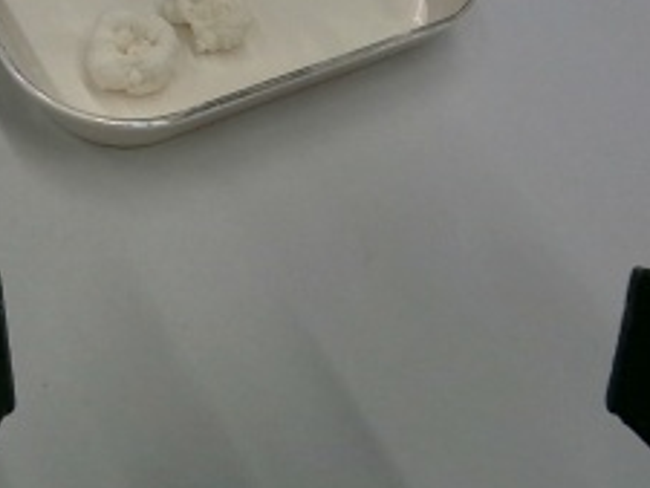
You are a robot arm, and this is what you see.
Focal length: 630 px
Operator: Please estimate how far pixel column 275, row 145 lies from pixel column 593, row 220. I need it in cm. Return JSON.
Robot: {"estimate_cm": 10.0}
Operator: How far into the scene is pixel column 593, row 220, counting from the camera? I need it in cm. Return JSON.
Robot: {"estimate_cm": 20.1}
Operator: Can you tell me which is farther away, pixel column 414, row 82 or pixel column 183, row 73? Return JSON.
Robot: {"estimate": "pixel column 414, row 82"}
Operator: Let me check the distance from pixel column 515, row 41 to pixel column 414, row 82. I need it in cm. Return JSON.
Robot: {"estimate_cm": 5.0}
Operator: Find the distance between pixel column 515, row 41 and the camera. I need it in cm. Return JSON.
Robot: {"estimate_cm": 22.8}
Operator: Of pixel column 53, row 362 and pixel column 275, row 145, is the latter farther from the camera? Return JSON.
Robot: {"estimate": true}
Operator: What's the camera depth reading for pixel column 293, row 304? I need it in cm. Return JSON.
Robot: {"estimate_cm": 15.3}
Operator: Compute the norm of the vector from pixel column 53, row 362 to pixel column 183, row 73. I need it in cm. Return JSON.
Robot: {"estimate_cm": 8.6}
